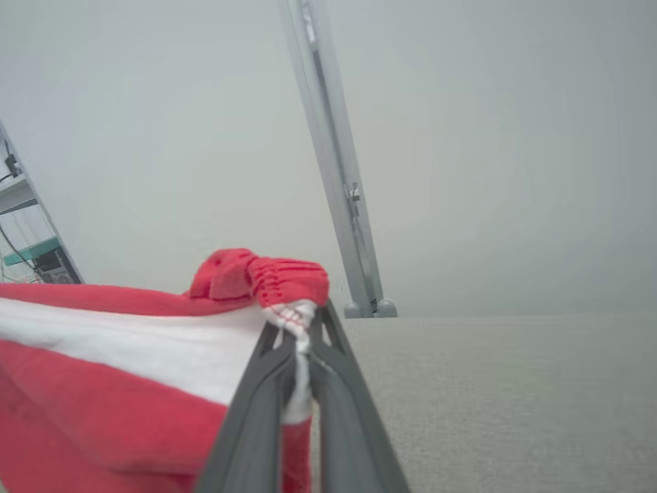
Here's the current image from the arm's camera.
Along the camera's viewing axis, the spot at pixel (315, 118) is 65.9 cm out.
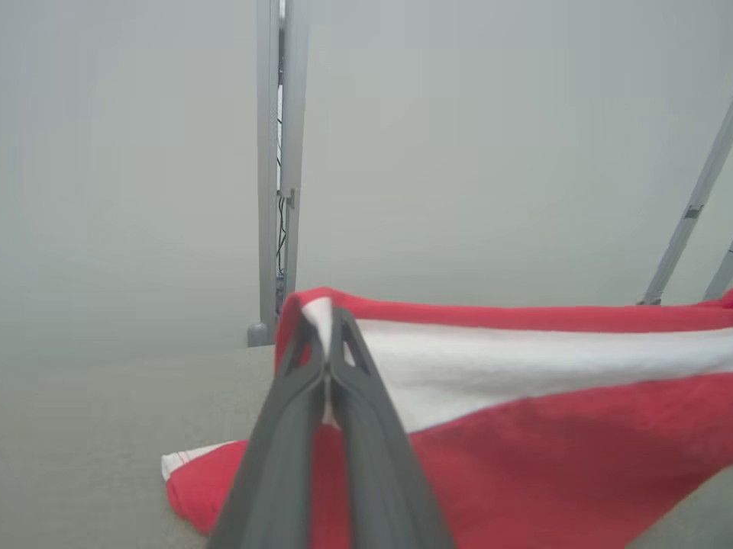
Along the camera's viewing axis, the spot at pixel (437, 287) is 85.3 cm out.
